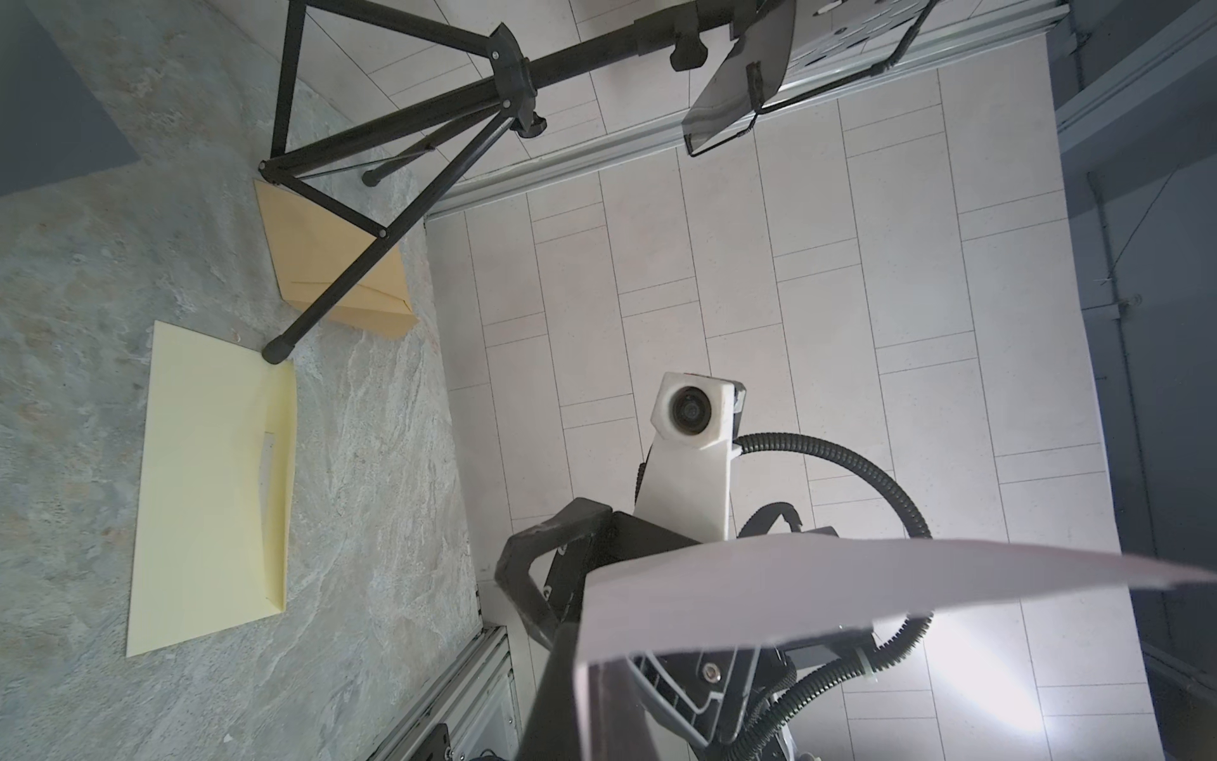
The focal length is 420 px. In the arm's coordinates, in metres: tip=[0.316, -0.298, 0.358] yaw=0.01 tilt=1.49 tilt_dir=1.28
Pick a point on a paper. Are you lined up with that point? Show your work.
Paper: pixel (209, 579)
Where the gripper would land if lowered vertically: left of the image
Gap right in the image ~ 0.128 m
Gap up in the image ~ 0.110 m
Image right, in the arm's axes = (cos(yaw), sin(yaw)) = (cos(0.01), sin(0.01)) = (1.000, 0.010)
Image up, in the arm's axes = (-sin(yaw), cos(yaw)) = (-0.010, 1.000)
Move = gap right * image right + gap up * image up = 0.128 * (1.000, 0.010) + 0.110 * (-0.010, 1.000) = (0.127, 0.111) m
New position = tip + move = (0.316, -0.298) + (0.127, 0.111) = (0.443, -0.187) m
Distance to move = sqrt(0.127**2 + 0.111**2) = 0.169 m
Lined up (within 0.02 m)? 0.169 >= 0.02, so no
